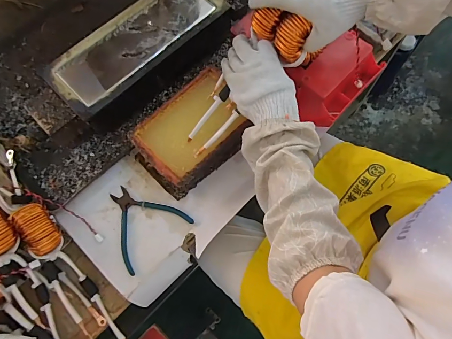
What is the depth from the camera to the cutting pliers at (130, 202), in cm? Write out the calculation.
Edge pixels: (129, 273), (192, 218)
Real size across the line of sight ≈ 14.3 cm
Size in pixels = √((192 − 129)² + (273 − 218)²) = 84 px
Focal length ≈ 320 px
Distance from the camera = focal length × real size / size in pixels = 320 × 14.3 / 84 = 54.5 cm
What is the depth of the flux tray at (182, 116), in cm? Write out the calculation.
Edge pixels: (147, 170), (228, 102)
Real size across the line of sight ≈ 18.7 cm
Size in pixels = √((228 − 147)² + (170 − 102)²) = 106 px
Distance from the camera = focal length × real size / size in pixels = 320 × 18.7 / 106 = 56.5 cm
